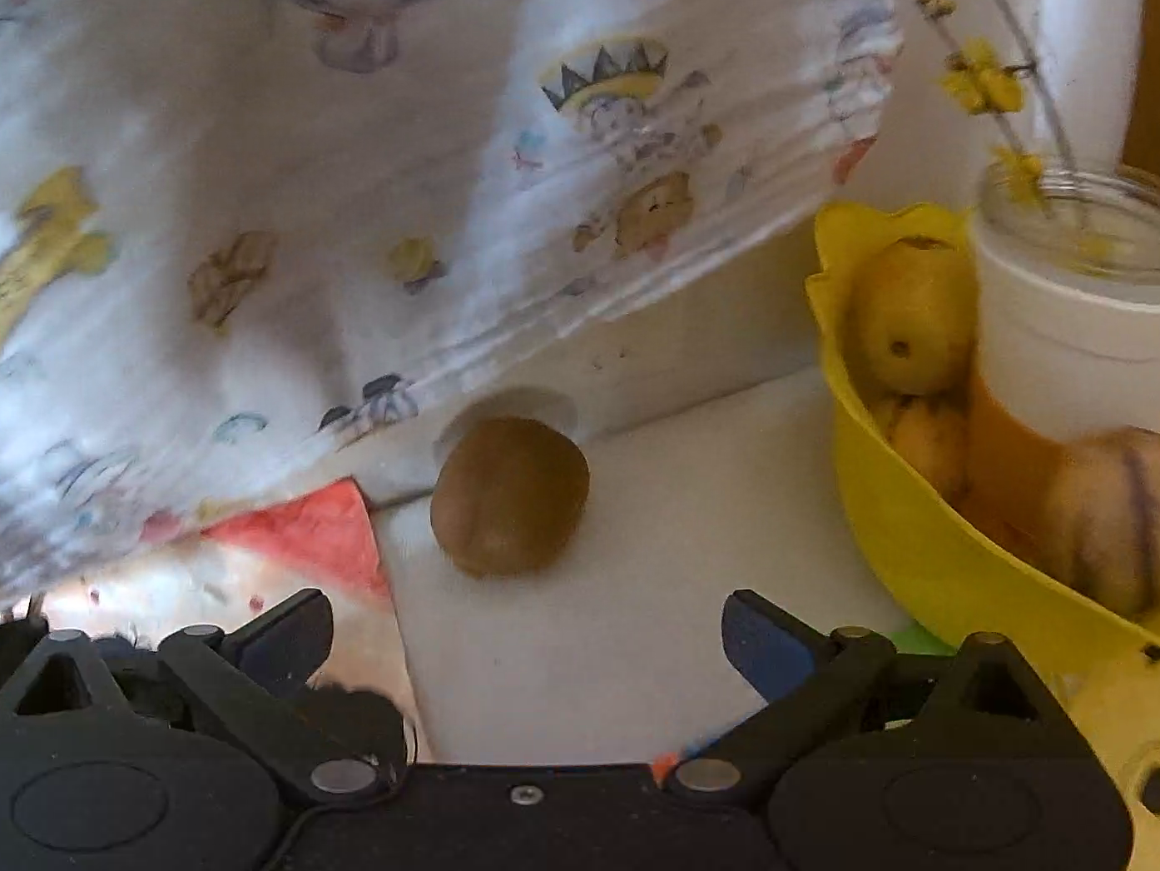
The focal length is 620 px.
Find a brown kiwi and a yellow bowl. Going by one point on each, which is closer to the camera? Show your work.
Brown kiwi: pixel (511, 495), depth ~ 22.0 cm
Yellow bowl: pixel (903, 548), depth ~ 16.5 cm
Comparison: 16.5 < 22.0
Answer: yellow bowl
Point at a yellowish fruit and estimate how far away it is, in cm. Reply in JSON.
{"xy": [914, 316], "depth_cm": 17.6}
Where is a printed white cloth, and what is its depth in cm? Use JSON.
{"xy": [321, 148], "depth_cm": 14.7}
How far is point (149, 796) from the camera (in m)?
0.045
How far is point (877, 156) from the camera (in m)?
0.190
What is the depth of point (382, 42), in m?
0.134
